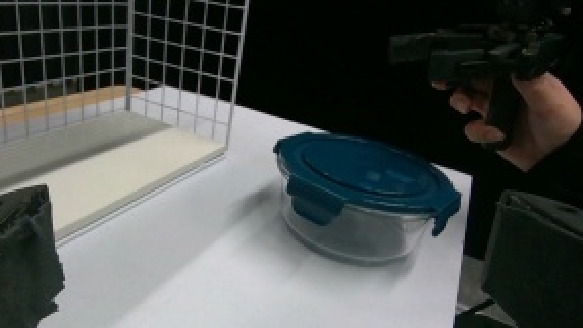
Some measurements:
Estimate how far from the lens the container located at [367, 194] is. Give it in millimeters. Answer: 335mm
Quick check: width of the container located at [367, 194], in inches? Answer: 5.2in
